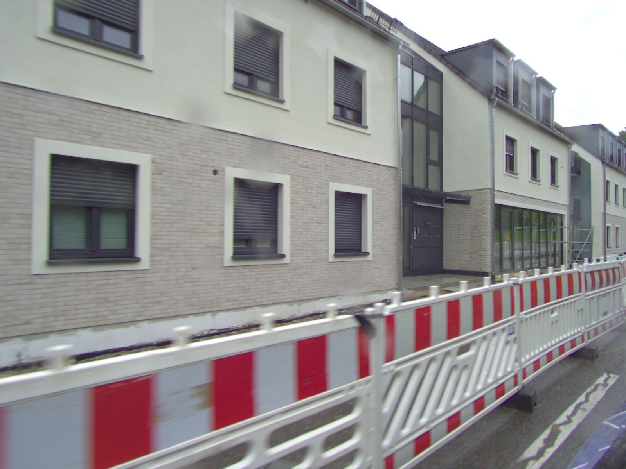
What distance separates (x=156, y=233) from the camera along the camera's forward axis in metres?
5.78

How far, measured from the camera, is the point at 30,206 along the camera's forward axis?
15.4ft

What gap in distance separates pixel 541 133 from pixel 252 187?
1505 cm

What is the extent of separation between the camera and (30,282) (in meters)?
4.71

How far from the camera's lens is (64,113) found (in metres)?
4.97

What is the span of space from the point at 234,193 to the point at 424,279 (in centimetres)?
733

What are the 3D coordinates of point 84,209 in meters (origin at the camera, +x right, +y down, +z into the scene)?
(-3.22, -0.34, 5.38)

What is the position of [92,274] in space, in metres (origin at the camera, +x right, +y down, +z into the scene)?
(-2.97, 0.53, 5.16)

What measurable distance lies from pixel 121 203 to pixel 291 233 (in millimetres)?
3117

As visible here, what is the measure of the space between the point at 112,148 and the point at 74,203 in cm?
89

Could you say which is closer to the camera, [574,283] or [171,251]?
[574,283]

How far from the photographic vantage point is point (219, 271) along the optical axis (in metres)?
6.45

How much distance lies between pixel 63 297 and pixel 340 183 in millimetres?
5499

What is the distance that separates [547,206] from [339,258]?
13.2 meters

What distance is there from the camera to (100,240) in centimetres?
545

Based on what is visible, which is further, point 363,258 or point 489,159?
point 489,159

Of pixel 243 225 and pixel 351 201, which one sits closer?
pixel 243 225

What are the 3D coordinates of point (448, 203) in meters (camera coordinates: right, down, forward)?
(5.09, -1.14, 14.75)

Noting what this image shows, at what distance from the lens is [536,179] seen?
16.4 metres

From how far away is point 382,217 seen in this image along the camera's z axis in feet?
31.0

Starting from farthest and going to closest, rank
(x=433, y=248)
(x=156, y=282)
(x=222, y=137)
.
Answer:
(x=433, y=248) > (x=222, y=137) > (x=156, y=282)

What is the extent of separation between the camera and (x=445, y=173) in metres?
14.8

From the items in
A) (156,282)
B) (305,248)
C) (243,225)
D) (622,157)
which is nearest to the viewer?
(156,282)
